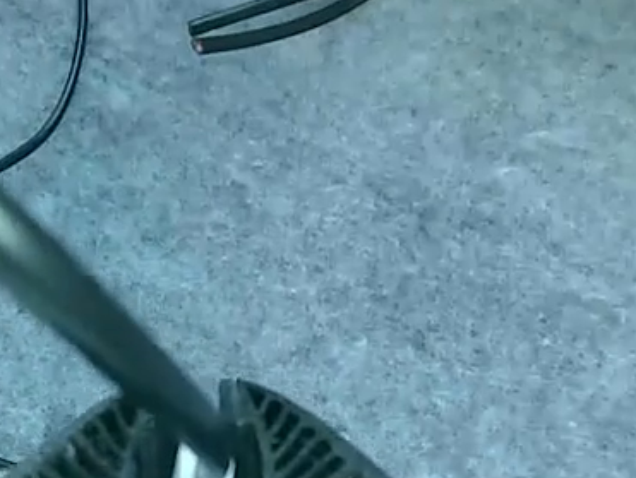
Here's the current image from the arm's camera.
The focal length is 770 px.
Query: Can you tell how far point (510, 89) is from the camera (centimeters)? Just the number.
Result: 26.6
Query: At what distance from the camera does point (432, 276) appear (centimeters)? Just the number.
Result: 25.6
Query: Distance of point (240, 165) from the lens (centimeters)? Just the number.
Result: 26.7
